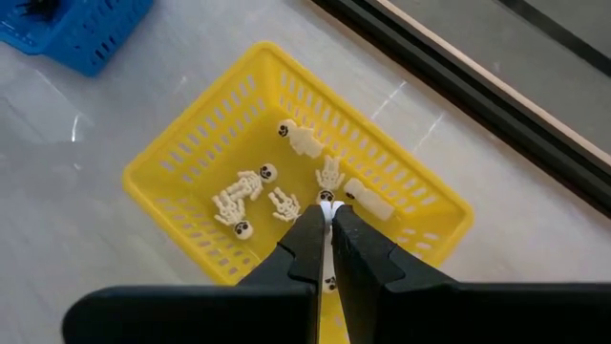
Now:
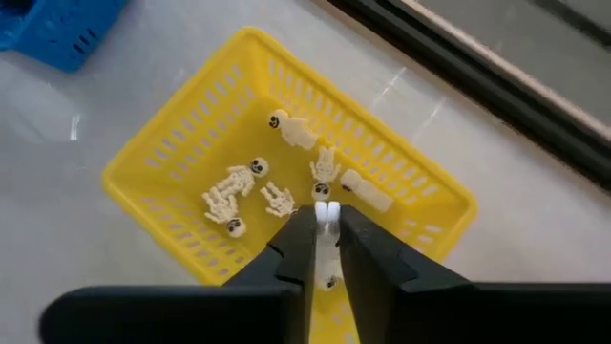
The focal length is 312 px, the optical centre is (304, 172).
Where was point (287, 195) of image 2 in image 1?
[293, 200]
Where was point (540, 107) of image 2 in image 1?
[534, 125]
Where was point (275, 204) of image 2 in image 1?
[282, 209]
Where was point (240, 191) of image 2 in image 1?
[248, 195]
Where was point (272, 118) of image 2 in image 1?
[281, 127]
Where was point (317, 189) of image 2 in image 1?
[322, 196]
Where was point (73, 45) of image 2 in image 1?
[96, 51]
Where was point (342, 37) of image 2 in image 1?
[349, 53]
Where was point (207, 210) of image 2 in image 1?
[217, 213]
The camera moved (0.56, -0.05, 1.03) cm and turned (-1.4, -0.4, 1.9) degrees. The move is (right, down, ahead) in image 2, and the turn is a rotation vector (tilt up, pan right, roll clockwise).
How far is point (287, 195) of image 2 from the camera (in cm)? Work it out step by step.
Same point in image 1: (293, 200)
Lens distortion: small
With the camera's turn undone = (293, 200) rotated by (1.4, 0.4, -1.9) degrees = (296, 193)
Shift in x = 296 - 287 = 9 px, too small to triangulate
Depth: about 19.5 cm
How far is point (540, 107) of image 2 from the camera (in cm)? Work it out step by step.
Same point in image 1: (534, 125)
Lens distortion: small
With the camera's turn undone = (534, 125) rotated by (1.4, 0.4, -1.9) degrees = (537, 109)
Shift in x = 537 - 540 = -3 px, too small to triangulate
Depth: about 20.6 cm
